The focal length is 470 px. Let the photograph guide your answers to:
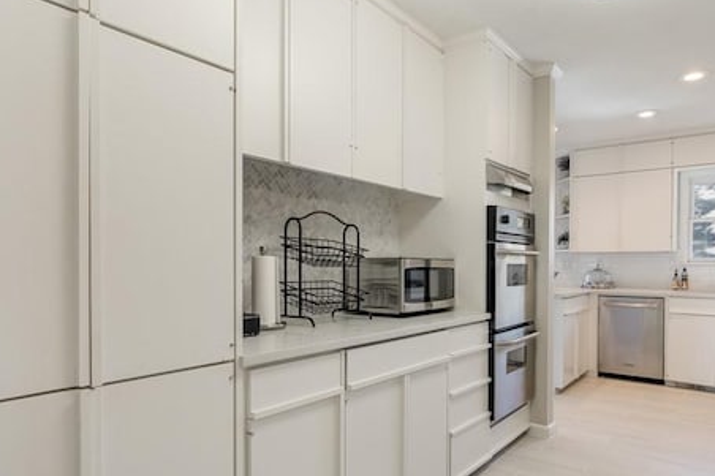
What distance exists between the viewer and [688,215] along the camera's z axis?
4.56 meters

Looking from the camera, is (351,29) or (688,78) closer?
(351,29)

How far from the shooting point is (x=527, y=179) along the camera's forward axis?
3068mm

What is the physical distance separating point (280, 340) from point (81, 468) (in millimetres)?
687

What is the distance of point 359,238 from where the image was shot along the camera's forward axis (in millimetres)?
2760

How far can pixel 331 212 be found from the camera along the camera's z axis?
259 centimetres

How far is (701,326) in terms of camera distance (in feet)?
13.0

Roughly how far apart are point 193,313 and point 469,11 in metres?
2.10

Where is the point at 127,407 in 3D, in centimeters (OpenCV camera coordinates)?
(-56, 42, 122)

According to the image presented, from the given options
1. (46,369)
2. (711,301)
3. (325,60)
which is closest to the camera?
(46,369)

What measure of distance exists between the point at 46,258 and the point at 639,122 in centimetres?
459

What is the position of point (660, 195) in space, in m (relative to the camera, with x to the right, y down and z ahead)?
(3.06, -0.44, 4.43)

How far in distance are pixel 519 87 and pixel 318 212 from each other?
1611mm

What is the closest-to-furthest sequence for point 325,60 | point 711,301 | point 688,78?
point 325,60 → point 688,78 → point 711,301

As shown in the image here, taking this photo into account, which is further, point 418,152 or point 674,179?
point 674,179

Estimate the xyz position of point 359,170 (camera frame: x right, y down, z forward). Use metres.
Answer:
(0.02, -0.32, 2.29)

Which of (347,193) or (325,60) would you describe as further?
(347,193)

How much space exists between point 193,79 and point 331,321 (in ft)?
4.04

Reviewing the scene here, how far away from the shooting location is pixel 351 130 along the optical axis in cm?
225

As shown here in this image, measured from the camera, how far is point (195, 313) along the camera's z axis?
1359 mm

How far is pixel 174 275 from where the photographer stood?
1324mm

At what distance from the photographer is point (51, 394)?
1123 mm

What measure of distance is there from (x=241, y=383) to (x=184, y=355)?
202 mm
